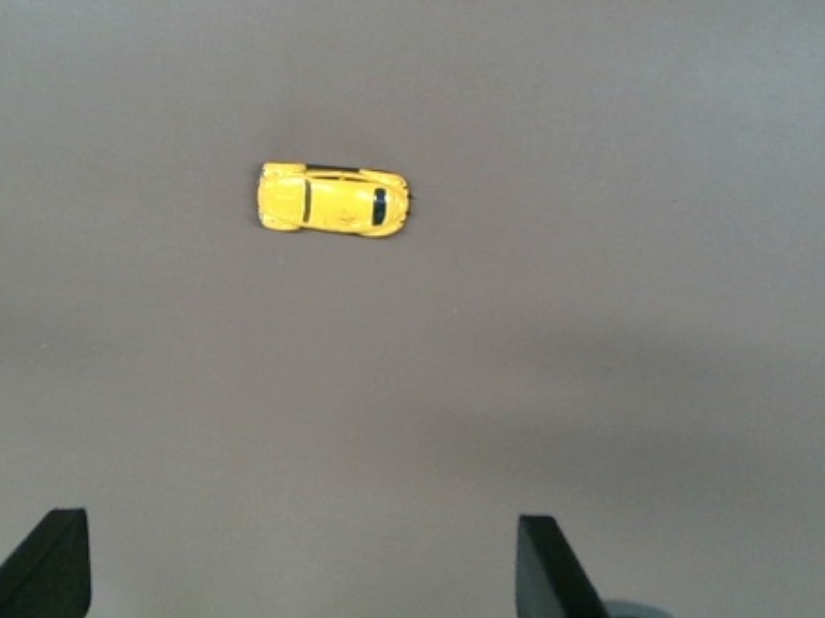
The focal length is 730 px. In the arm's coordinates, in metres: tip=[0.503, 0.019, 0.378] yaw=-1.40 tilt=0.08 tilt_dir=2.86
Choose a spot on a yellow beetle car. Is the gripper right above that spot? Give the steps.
Yellow beetle car: at (321, 196)
Spot straight below the gripper: (354, 249)
Error right in the picture ~ -0.022 m
Error up in the picture ~ 0.042 m
Picture right, in the arm's axes = (cos(yaw), sin(yaw)) = (cos(-1.40), sin(-1.40)) = (0.170, -0.985)
Picture up, in the arm's axes = (-sin(yaw), cos(yaw)) = (0.985, 0.170)
Move = error right * picture right + error up * picture up = -0.022 * (0.170, -0.985) + 0.042 * (0.985, 0.170) = (0.038, 0.029) m
Target = tip + move = (0.503, 0.019) + (0.038, 0.029) = (0.541, 0.048) m
Distance to move = sqrt(0.038**2 + 0.029**2) = 0.048 m
Lined up (within 0.02 m)? 0.048 >= 0.02, so no
